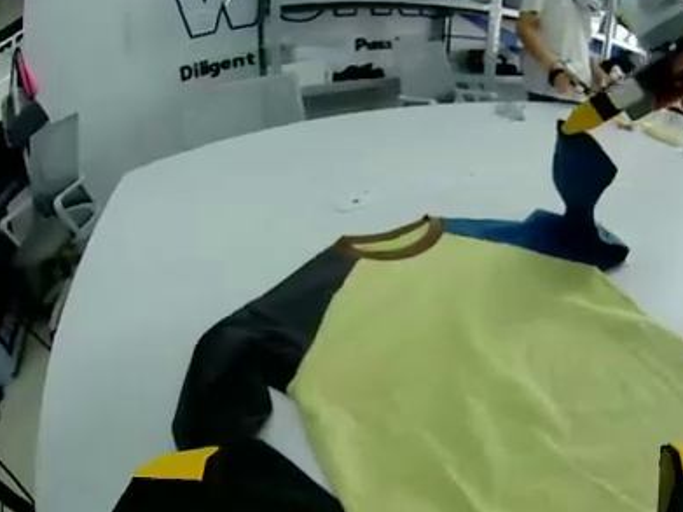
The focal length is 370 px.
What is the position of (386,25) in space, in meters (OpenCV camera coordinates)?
(0.235, -1.795, 2.481)

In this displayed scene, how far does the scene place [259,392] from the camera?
28.6 cm

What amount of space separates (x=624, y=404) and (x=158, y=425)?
400 millimetres

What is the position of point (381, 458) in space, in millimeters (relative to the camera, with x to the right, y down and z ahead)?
(22, 139, 229)

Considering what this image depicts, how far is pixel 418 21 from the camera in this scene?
8.330 ft

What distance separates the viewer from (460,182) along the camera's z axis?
1.970 feet

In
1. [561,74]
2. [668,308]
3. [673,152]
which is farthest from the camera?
[561,74]

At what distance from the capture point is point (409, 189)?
1.924 feet

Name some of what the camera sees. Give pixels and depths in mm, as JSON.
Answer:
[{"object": "blue sleeve", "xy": [582, 193], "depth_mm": 330}, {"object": "brown collar", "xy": [390, 238], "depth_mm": 460}, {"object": "yellow T-shirt", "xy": [498, 394], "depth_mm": 256}, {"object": "white table", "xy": [254, 201], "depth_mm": 607}, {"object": "person", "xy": [559, 27], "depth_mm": 1197}]

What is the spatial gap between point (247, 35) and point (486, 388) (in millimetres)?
2656

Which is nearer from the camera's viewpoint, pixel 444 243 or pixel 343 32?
pixel 444 243

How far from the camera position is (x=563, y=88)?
3.888 ft

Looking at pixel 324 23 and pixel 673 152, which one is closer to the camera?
pixel 673 152

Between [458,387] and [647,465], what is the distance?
0.17 m

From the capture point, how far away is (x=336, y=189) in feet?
1.99

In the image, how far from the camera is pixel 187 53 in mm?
2099

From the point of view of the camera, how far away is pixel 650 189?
56.8 centimetres

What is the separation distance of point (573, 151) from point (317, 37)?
2.57 m
